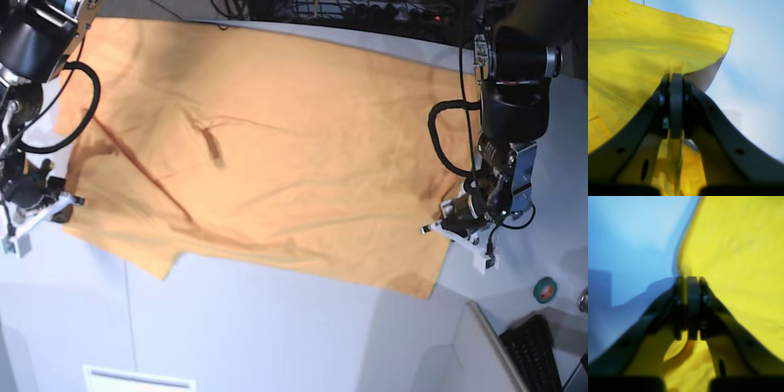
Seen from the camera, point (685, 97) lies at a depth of 95 mm.
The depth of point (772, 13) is 174 mm.
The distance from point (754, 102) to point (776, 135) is 46 mm.
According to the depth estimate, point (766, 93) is 180 mm from the camera.
